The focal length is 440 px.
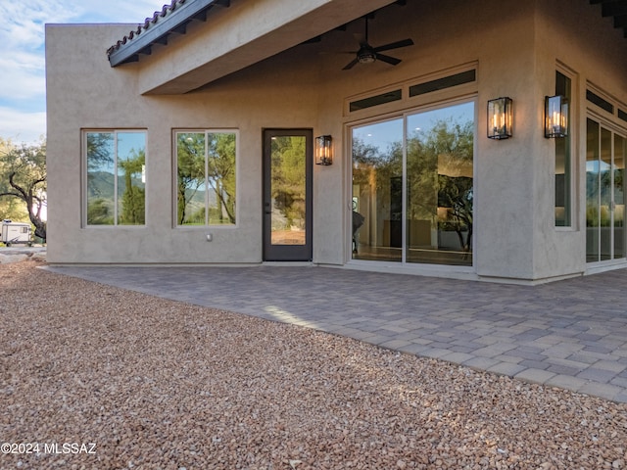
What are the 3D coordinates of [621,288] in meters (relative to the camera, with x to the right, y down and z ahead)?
(3.40, 0.59, 4.89)

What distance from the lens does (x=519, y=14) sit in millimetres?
5004

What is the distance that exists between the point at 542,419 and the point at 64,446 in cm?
172

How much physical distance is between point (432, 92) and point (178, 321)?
4389 millimetres

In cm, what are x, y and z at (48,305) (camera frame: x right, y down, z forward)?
(-241, 64, 402)

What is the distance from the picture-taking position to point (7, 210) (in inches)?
1093

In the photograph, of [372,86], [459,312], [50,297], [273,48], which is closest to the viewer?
[459,312]

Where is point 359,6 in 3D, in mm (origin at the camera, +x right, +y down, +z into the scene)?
(432, -2171, 4199)

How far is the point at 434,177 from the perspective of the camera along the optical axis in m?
5.96

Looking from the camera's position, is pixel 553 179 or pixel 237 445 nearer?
pixel 237 445

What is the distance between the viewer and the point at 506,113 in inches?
198

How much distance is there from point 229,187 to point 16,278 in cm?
331

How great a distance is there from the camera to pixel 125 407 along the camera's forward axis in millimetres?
1823

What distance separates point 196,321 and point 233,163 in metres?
4.59

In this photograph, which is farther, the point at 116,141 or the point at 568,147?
the point at 116,141

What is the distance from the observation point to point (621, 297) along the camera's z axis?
429 cm

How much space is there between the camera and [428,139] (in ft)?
19.6

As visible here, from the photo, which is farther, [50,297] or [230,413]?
[50,297]

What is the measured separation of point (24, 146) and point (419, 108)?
79.2 feet

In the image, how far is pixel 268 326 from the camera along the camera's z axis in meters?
3.14

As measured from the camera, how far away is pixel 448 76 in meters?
5.70

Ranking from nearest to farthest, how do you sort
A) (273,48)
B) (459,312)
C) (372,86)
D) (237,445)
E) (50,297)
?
(237,445) < (459,312) < (50,297) < (273,48) < (372,86)

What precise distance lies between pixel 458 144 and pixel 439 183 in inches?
22.0
